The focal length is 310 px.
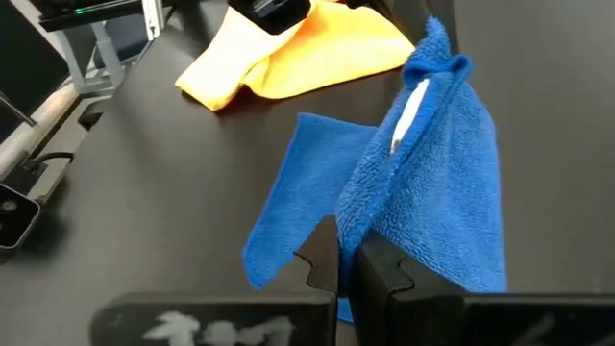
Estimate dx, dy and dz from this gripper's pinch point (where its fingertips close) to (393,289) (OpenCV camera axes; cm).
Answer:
(0.6, 0.3, -5.1)

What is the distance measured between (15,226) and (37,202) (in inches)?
1.05

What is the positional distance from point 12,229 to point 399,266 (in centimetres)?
31.5

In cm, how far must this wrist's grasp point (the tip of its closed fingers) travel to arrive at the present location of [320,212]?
10.4

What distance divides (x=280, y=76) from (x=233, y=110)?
57 millimetres

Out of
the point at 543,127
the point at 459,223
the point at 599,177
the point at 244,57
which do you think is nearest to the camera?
the point at 459,223

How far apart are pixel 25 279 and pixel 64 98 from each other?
244.0 centimetres

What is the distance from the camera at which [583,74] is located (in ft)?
0.793

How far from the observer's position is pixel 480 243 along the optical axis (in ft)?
0.449

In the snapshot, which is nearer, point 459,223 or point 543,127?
point 459,223

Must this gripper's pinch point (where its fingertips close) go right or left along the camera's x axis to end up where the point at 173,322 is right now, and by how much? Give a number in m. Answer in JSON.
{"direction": "left", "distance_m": 0.026}

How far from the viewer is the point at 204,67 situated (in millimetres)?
327

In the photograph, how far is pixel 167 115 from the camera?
320mm

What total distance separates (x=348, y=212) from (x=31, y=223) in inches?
11.75

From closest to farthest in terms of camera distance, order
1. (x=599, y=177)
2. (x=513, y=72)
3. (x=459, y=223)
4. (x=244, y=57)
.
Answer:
(x=459, y=223)
(x=599, y=177)
(x=513, y=72)
(x=244, y=57)

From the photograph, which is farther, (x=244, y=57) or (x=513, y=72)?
(x=244, y=57)

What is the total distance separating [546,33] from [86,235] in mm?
435

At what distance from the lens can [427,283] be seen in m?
0.060

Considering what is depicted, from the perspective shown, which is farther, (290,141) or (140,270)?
(290,141)

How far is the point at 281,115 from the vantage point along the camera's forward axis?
0.936 feet

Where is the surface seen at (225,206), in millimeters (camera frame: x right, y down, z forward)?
(-63, 24, 236)

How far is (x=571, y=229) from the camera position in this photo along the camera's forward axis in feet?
0.577

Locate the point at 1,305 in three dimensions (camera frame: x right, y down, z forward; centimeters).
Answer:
(-22.3, 9.5, 22.5)

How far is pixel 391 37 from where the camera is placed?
31.2 cm

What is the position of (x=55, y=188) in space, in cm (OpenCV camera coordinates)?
(-23.8, 1.3, 28.9)

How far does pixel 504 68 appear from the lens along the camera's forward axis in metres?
0.264

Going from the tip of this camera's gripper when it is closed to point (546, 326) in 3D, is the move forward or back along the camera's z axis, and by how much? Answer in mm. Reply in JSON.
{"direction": "back", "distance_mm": 74}
